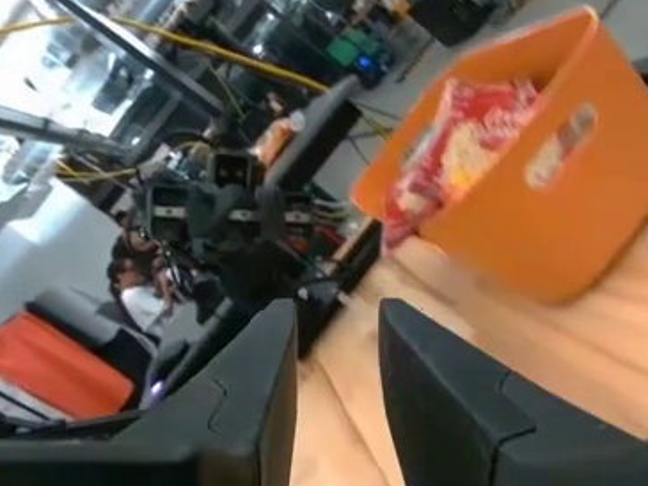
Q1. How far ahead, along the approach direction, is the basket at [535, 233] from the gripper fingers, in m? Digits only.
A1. 0.241

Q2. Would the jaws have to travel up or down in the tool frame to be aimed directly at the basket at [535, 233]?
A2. down

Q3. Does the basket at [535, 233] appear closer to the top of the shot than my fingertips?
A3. yes

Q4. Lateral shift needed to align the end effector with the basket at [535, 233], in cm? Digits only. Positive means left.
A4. -14.4

